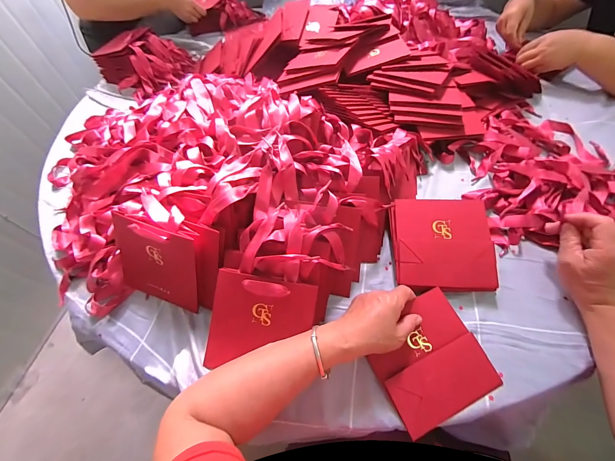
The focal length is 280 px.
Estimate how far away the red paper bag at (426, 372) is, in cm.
37.4
